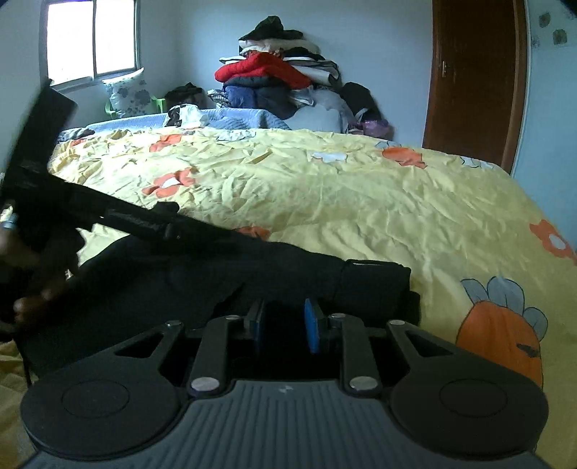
Is the brown door at pixel [472, 83] in excess of 1.1 m from the lens?
(1) Yes
(2) No
=> 1
How much distance separates the camera from point [124, 95]?
(1) 1.74 m
(2) 2.82 m
=> 1
What's the camera depth reading for the bed at pixel [360, 201]?
(1) 0.74 m
(2) 1.14 m
(3) 0.48 m
(4) 0.31 m
=> 4
How distant is the pants at pixel [288, 277] from the brown door at pixel [472, 83]?
(1) 1.55 m
(2) 2.42 m
(3) 0.99 m
(4) 3.77 m
=> 2
Is the pants at pixel [288, 277] nearer to the camera than point [440, 77], or the other way round?
(1) point [440, 77]
(2) the pants at pixel [288, 277]
=> 2
Give the 3D distance separating point [152, 96] and the bed at pixel [360, 201].
(1) 3.59 m
(2) 2.52 m
(3) 5.12 m
=> 2
Distance of point [184, 54] relative to point [162, 40]?
(1) 0.66 m
(2) 0.32 m
=> 2
Quick one: depth of point [184, 54]?
(1) 9.25 m
(2) 4.60 m
(3) 2.28 m
(4) 18.62 m
=> 3
